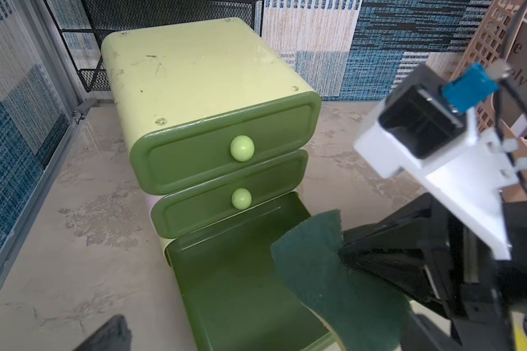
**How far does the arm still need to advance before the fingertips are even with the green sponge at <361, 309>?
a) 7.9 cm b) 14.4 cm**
a

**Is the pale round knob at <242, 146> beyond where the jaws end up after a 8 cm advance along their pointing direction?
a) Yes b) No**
a

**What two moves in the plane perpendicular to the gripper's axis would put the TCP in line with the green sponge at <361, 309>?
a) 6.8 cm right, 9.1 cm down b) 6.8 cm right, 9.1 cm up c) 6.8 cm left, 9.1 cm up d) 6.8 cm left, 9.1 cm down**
a

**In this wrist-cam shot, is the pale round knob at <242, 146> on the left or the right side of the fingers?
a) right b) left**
b

